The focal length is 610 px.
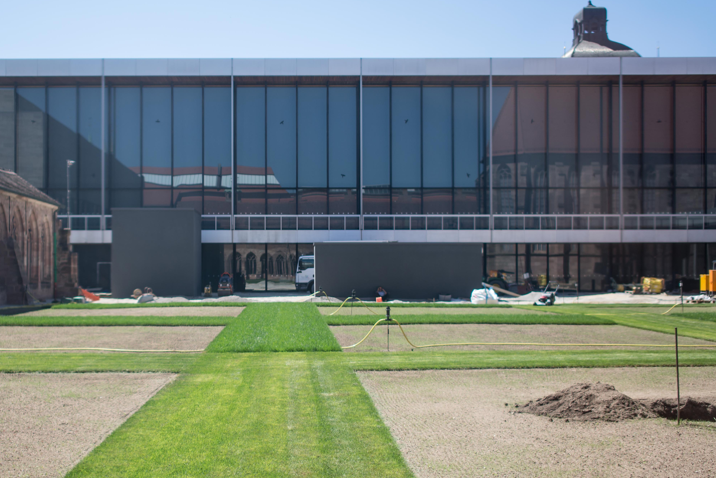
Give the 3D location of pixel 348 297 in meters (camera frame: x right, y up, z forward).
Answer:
(-0.59, -3.45, 35.69)

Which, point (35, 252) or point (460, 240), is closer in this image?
point (35, 252)

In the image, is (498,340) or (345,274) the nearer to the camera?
(498,340)

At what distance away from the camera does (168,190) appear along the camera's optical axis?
43.1m

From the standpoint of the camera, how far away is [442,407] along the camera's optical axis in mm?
9238

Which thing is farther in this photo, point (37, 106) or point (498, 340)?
point (37, 106)

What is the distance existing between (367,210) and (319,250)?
918 cm

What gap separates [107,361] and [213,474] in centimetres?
794

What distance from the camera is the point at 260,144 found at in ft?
146

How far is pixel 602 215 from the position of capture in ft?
149

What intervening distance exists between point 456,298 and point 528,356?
22.5 m

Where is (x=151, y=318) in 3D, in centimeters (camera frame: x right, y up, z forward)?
(-786, -302, 2220)

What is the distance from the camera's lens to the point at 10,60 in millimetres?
41416

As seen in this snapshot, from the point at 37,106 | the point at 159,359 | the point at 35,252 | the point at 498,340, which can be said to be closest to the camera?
the point at 159,359

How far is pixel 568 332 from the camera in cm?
2016

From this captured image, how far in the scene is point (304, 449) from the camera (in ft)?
22.6

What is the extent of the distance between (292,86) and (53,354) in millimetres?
34369

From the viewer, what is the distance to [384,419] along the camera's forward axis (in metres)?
8.38

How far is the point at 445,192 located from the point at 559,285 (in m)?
10.6

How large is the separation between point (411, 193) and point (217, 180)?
46.6ft

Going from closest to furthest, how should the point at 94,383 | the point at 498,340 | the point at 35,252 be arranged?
the point at 94,383 < the point at 498,340 < the point at 35,252

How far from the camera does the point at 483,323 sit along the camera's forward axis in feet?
73.6

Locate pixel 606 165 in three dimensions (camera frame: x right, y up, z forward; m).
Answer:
(17.99, 5.31, 46.96)
